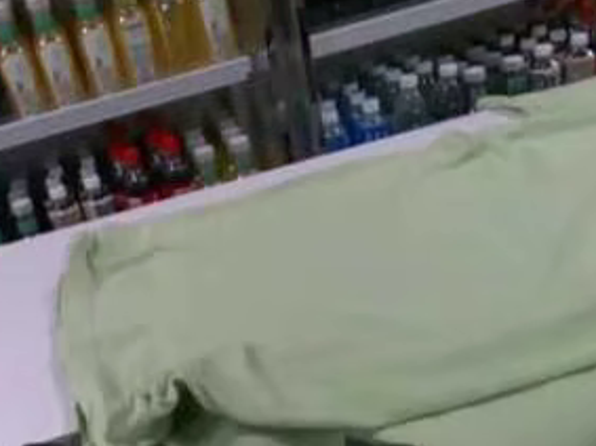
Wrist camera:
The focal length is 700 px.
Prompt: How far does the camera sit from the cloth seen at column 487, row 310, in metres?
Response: Around 0.318 metres.

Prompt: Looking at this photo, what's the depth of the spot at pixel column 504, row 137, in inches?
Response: Around 19.2 inches.

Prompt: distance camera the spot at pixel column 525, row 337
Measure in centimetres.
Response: Around 29.7 centimetres.

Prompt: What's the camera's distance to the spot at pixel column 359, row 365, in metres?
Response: Around 0.293 metres.

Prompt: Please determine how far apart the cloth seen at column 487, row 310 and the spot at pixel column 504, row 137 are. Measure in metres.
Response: Around 0.199 metres.

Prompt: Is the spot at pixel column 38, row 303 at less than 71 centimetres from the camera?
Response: Yes.

